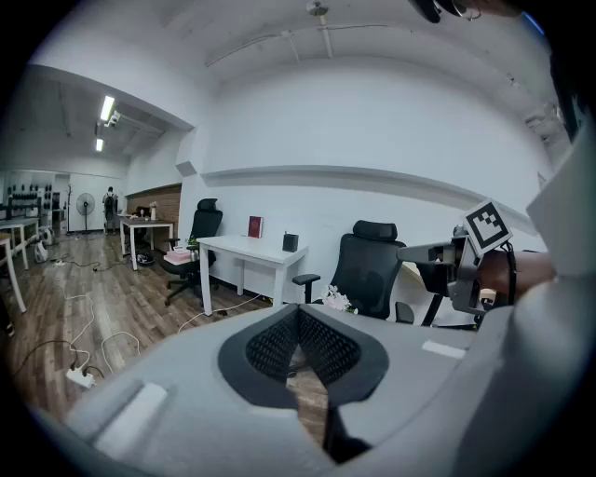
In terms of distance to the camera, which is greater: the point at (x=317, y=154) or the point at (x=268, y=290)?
The point at (x=268, y=290) is more distant.

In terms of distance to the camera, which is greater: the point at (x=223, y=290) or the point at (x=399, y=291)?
The point at (x=223, y=290) is more distant.

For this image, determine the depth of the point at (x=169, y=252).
1.20 metres.

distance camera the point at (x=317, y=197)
It's about 1.31 metres away.

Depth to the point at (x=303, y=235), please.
Maybe 1.37 metres.

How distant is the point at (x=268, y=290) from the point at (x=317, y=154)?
My estimate is 1.48 metres.

